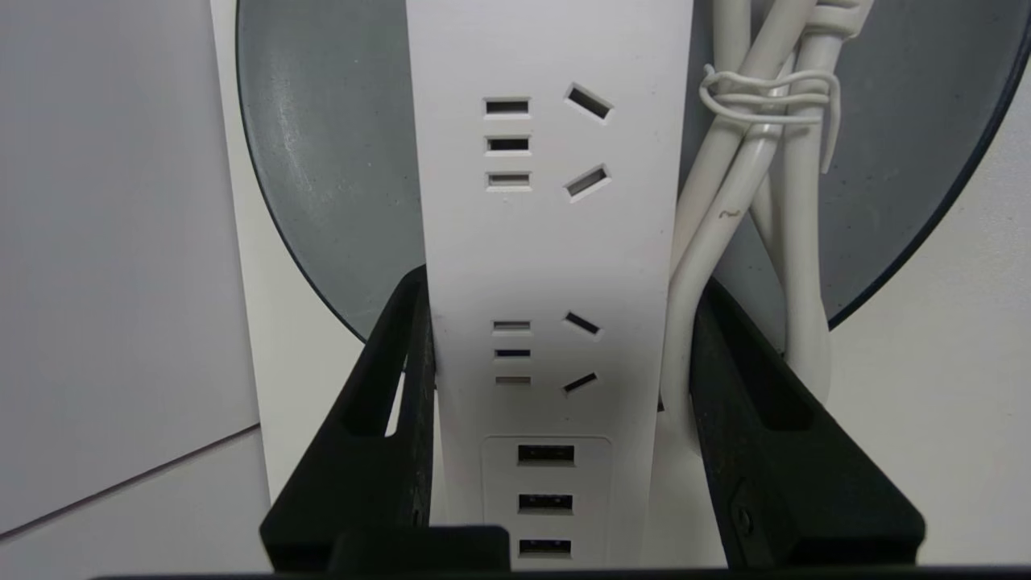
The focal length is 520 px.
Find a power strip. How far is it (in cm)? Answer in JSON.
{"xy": [549, 77], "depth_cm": 8.8}
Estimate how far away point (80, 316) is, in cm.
18.4
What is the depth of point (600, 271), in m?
0.099
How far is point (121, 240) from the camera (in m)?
0.197
